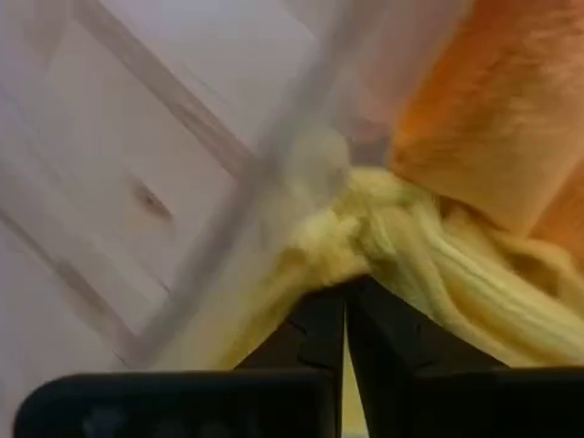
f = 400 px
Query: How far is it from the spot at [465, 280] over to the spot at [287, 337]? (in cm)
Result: around 5.7 centimetres
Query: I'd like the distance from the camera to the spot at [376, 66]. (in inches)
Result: around 4.9 inches
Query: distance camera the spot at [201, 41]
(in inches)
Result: around 5.6 inches
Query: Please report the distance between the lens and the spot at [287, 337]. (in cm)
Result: around 6.6 centimetres
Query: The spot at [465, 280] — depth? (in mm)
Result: around 100 millimetres
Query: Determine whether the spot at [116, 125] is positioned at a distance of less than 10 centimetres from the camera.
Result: nope
